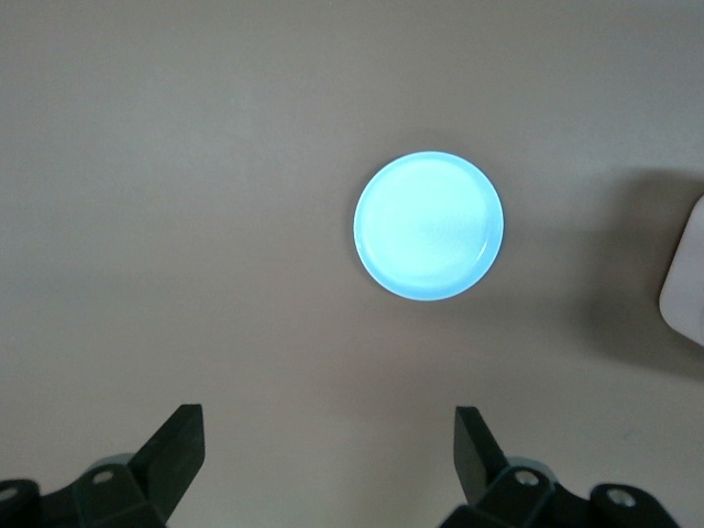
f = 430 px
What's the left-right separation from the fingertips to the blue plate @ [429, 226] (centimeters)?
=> Just about 10.4 centimeters to the right.
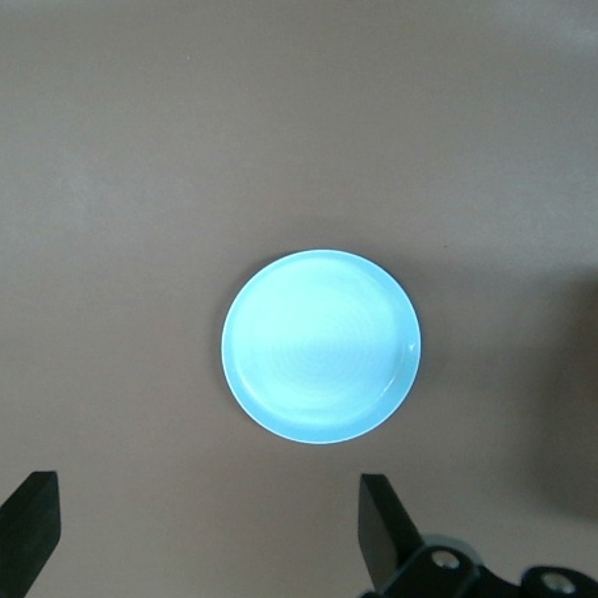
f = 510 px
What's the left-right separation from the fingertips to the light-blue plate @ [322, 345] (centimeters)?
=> Just about 8.8 centimeters to the right.
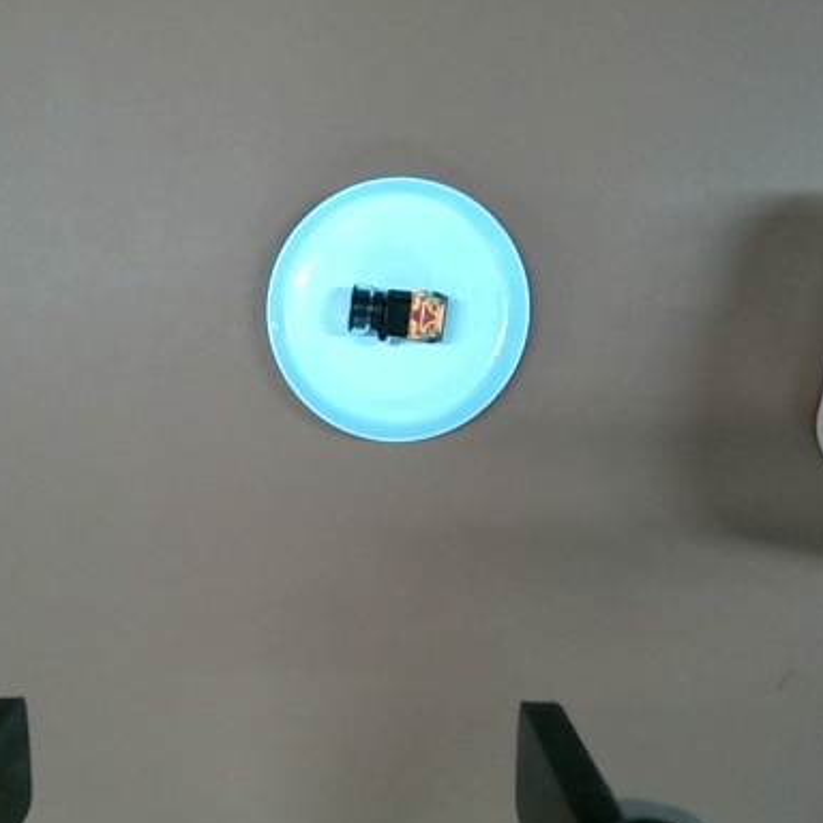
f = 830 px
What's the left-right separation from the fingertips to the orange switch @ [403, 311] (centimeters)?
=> Just about 6.3 centimeters to the right.
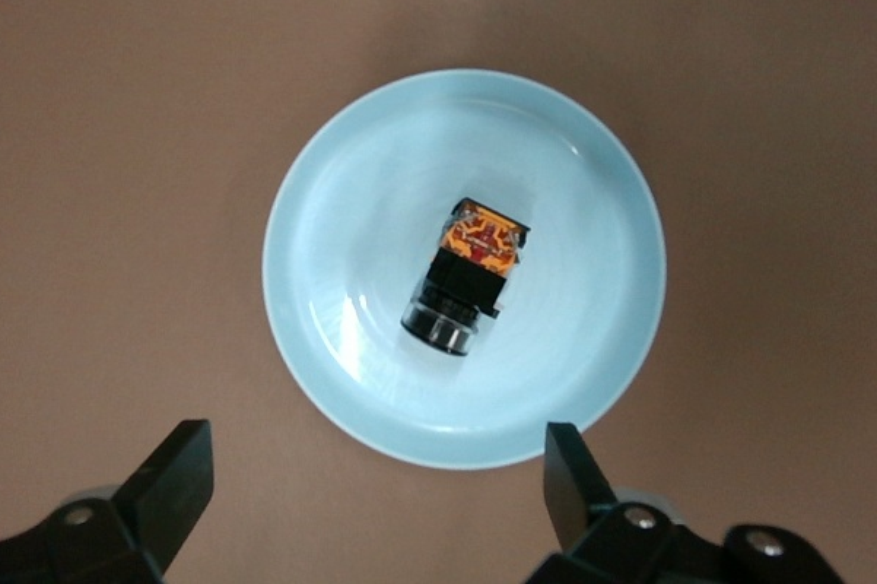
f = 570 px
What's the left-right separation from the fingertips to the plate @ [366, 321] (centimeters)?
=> Just about 1.3 centimeters to the left.
